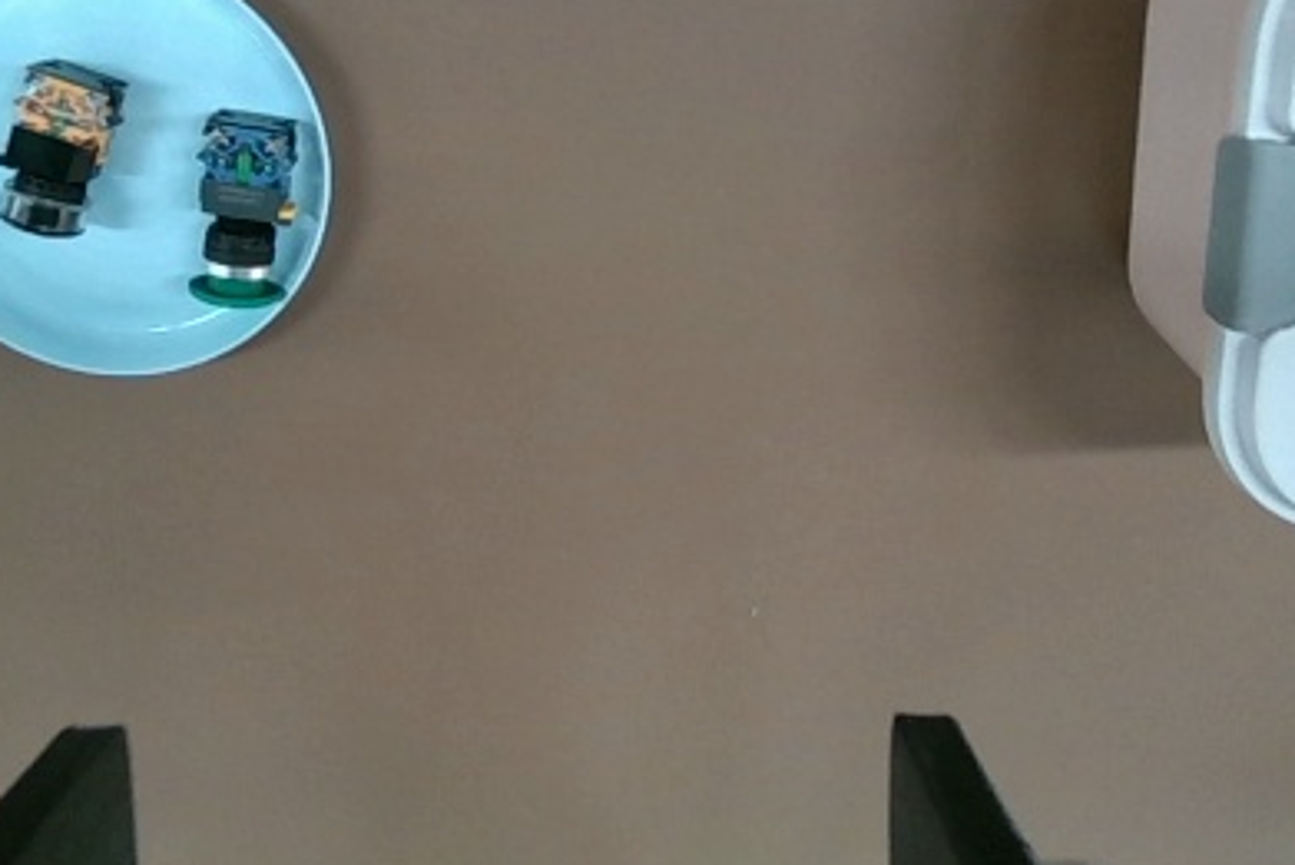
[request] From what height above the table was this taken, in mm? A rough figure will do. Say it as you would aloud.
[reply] five hundred thirty-four millimetres
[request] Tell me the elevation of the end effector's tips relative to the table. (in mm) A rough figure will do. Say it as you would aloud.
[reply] three hundred ninety-eight millimetres
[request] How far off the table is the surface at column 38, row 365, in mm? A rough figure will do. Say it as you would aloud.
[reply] zero millimetres
